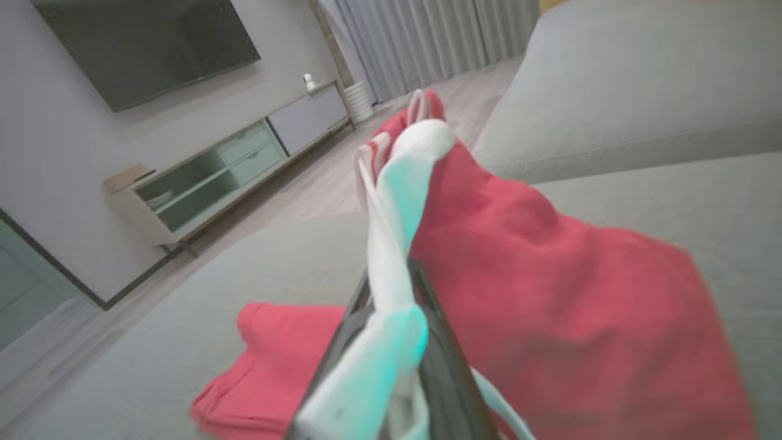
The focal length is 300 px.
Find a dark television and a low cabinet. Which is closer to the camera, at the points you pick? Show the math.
Dark television: at (146, 43), depth ~ 175.8 cm
Low cabinet: at (232, 165), depth ~ 194.2 cm
Compare the depths: 175.8 < 194.2
Closer to the camera: dark television
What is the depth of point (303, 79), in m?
2.690
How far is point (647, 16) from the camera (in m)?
0.685
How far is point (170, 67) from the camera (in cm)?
186.4
